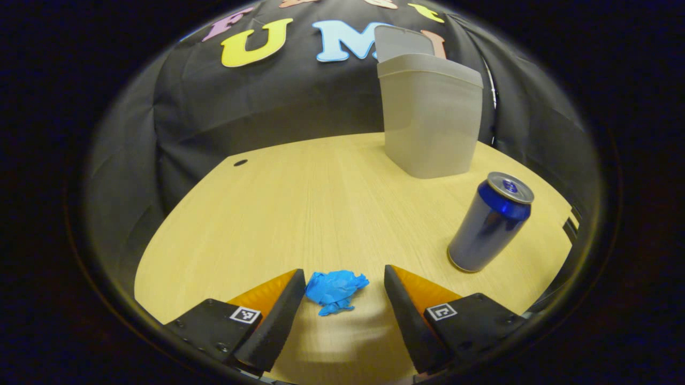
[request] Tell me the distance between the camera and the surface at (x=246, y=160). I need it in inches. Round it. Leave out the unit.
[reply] 23
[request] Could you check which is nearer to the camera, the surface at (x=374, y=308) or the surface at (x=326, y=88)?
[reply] surface at (x=374, y=308)
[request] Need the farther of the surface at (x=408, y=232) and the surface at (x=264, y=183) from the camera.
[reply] surface at (x=264, y=183)
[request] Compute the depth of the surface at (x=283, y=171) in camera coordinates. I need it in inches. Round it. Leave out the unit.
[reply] 18
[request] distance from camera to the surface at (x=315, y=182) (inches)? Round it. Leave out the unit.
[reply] 15
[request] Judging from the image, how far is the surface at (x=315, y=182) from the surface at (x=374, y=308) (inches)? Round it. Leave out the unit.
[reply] 12
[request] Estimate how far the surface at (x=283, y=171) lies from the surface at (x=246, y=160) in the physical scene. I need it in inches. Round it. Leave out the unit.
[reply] 11
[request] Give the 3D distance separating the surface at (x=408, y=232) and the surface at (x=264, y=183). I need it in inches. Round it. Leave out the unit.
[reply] 14
